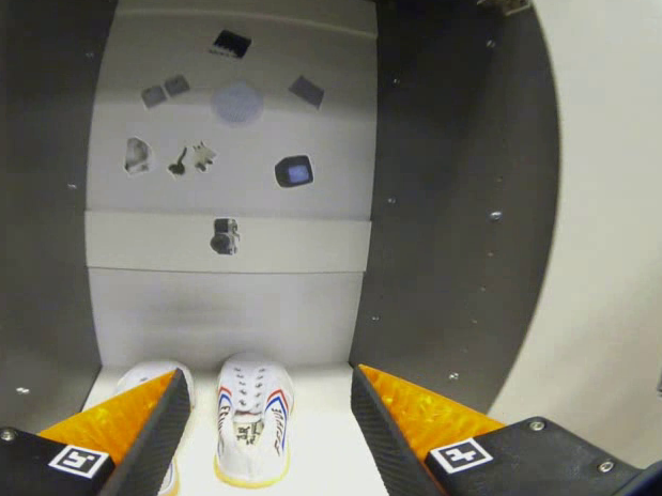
Find the depth of the spot at pixel (96, 59). Answer: It's about 10.4 inches away.
Need the closer of the spot at pixel (16, 217) and the spot at pixel (183, 40) to the camera. Answer: The spot at pixel (16, 217), I think.
Can you tell how far the spot at pixel (427, 148) is from the camera? Answer: The camera is 12.7 inches from the spot at pixel (427, 148).
Please determine how far apart the spot at pixel (96, 59) and the spot at pixel (427, 148) are. Answer: I get 14.6 inches.
The spot at pixel (418, 355) from the spot at pixel (411, 221), distance? Answer: Roughly 6.0 inches in a straight line.
Estimate how far from the lens the spot at pixel (418, 355) is. Answer: Somewhere near 12.7 inches.
From the camera, how far is the spot at pixel (411, 221)? Answer: I'd say 13.9 inches.
Please tell me the depth of the spot at pixel (263, 113) as seen from the camera. Answer: About 14.6 inches.
